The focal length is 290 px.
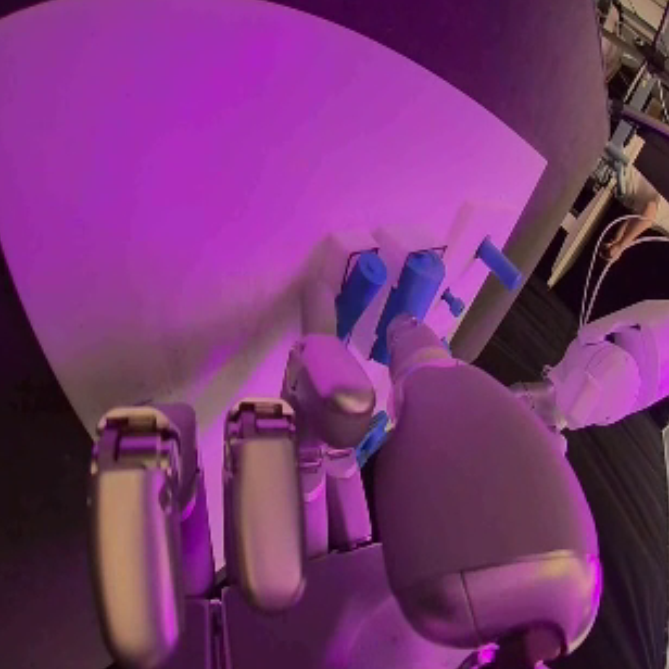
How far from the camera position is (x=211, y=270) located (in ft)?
0.320

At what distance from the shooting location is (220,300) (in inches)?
4.20

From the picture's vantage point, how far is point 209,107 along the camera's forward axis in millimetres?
69

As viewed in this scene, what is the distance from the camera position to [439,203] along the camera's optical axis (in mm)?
165

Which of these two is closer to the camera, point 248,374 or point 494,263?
point 248,374

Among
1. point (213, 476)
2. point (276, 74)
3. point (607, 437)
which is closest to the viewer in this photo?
point (276, 74)

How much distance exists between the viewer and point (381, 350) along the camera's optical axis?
0.170 m

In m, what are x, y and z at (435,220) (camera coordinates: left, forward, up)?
(-0.062, 0.172, 0.058)

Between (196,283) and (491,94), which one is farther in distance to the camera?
(491,94)

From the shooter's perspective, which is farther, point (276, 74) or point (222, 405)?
point (222, 405)

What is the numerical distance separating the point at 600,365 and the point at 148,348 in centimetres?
42.6

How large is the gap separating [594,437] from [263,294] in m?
1.926

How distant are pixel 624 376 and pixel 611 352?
30mm

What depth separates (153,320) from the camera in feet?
0.297

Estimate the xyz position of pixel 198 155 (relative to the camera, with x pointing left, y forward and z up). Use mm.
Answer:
(39, 74, 41)

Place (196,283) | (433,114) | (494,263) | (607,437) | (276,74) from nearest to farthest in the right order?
1. (276,74)
2. (196,283)
3. (433,114)
4. (494,263)
5. (607,437)

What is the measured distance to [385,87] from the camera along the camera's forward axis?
0.322ft

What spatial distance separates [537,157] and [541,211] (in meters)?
0.166

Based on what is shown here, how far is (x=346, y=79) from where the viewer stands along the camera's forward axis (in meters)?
0.088

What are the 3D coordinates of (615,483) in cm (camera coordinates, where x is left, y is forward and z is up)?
(-161.3, 108.3, -64.6)

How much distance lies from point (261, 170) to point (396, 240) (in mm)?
73

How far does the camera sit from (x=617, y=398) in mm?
248

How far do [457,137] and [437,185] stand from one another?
2.5 centimetres
